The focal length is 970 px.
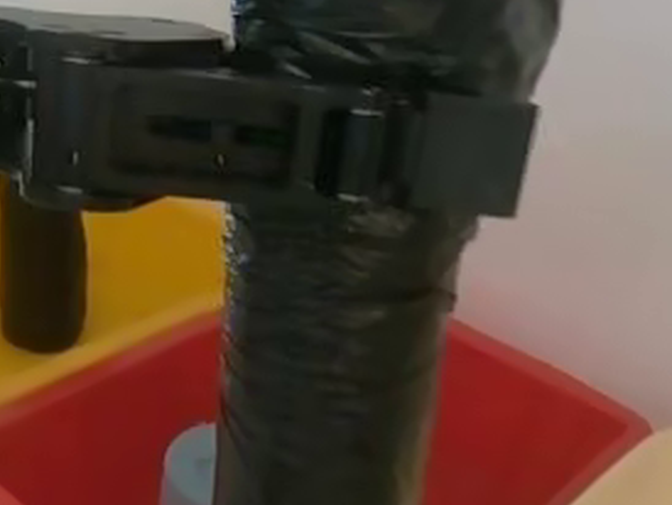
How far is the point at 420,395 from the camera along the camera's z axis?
0.608 ft

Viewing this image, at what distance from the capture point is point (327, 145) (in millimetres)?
148

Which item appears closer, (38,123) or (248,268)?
(38,123)

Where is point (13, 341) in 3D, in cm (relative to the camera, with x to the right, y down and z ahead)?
(-16.9, 4.6, 49.0)

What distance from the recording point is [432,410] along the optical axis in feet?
0.634

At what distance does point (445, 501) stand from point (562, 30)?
0.215 metres

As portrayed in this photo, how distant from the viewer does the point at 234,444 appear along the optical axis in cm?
19.0

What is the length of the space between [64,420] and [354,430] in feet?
0.695

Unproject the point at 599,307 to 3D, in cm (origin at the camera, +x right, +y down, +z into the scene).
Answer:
(12.3, 2.8, 47.7)

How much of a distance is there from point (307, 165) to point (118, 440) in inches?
10.73

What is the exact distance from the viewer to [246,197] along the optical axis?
0.150m

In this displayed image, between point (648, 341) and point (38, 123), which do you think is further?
point (648, 341)

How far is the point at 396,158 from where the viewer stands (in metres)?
0.157

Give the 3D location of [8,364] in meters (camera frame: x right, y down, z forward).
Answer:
(-0.168, 0.057, 0.477)

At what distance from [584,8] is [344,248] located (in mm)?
315

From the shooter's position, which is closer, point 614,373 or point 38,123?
point 38,123

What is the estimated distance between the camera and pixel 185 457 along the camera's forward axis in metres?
0.312

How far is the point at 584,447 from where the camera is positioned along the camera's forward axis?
1.383 ft

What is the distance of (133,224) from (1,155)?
1.287 feet

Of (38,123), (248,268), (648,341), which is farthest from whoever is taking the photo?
(648,341)

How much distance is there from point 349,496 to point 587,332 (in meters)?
0.321

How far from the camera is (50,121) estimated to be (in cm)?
14.3

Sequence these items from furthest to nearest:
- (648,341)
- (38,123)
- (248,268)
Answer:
1. (648,341)
2. (248,268)
3. (38,123)
